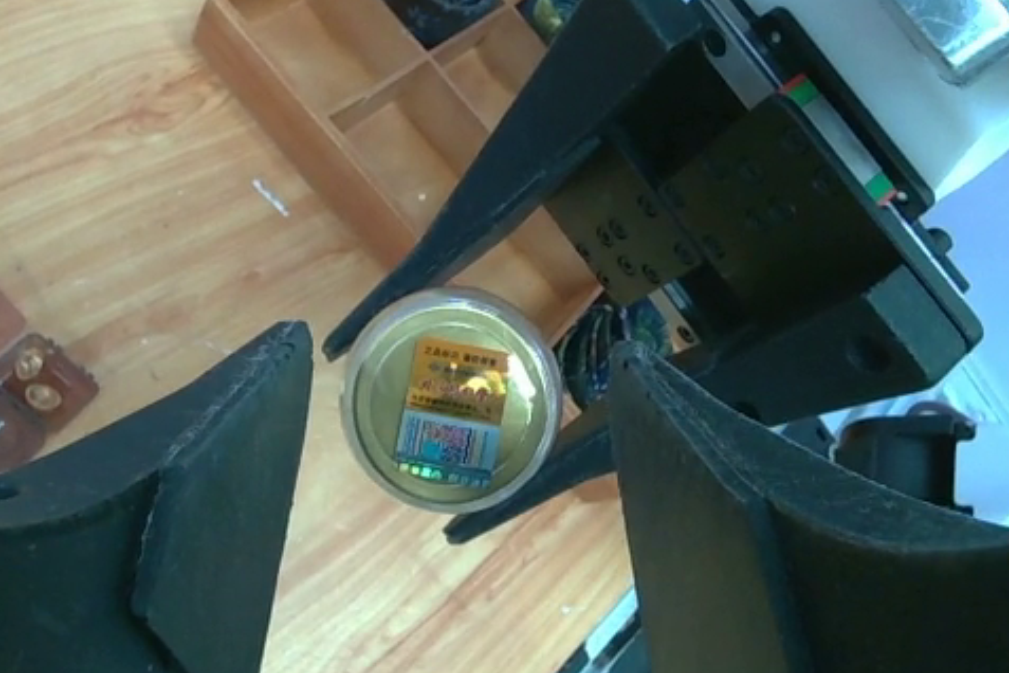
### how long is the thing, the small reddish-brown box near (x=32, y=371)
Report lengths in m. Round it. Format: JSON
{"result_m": 0.04}

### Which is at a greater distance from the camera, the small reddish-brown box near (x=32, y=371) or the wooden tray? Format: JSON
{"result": "wooden tray"}

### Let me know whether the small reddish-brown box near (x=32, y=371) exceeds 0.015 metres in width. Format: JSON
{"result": true}

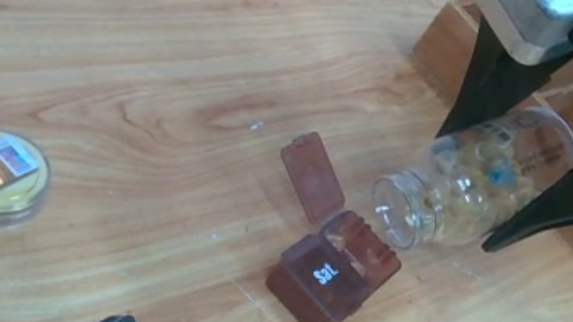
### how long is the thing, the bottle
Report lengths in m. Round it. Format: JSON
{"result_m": 0.10}

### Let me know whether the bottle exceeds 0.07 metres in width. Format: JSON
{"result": false}

